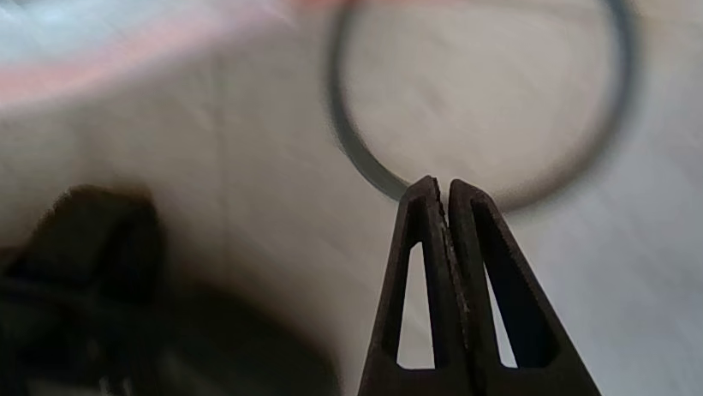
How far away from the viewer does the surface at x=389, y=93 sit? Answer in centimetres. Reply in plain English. 47.6 centimeters, roughly.
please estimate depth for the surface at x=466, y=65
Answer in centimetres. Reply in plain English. Its depth is about 45.5 centimeters.
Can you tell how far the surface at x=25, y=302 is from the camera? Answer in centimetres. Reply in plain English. It's 39.7 centimeters away.
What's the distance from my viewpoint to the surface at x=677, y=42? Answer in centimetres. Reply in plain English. Around 41.7 centimeters.
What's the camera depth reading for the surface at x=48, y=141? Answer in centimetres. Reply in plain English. The camera is 53.1 centimeters from the surface at x=48, y=141.
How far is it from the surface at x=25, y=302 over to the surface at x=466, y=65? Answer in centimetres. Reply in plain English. The distance is about 37.2 centimeters.
